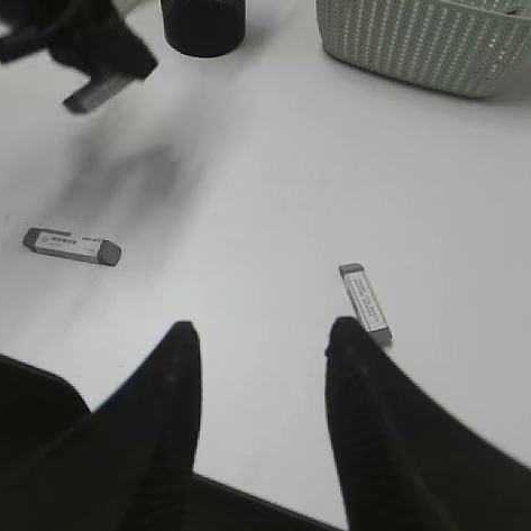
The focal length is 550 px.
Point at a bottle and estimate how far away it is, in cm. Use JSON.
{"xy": [204, 28], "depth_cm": 47.8}
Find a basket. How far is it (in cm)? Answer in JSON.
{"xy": [461, 47], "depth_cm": 44.3}
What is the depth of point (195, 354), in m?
0.104
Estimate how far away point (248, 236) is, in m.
0.390
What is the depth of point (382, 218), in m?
0.405
